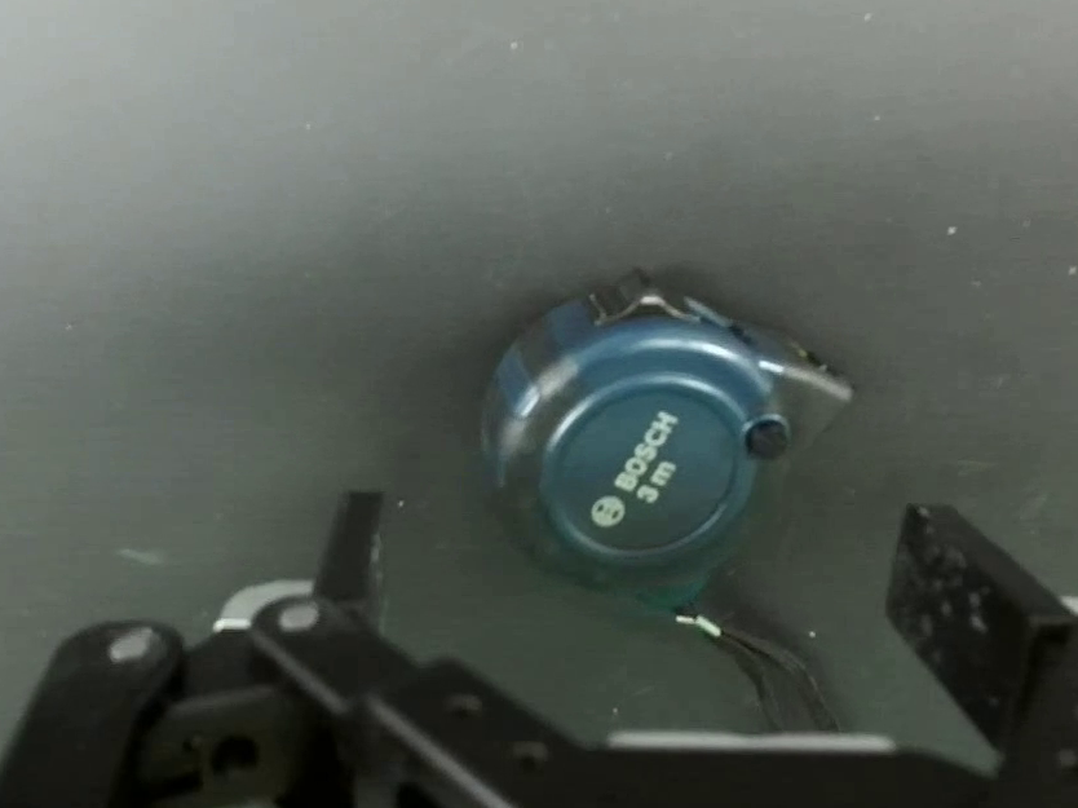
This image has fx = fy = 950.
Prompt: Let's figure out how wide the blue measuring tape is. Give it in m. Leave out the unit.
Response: 0.060

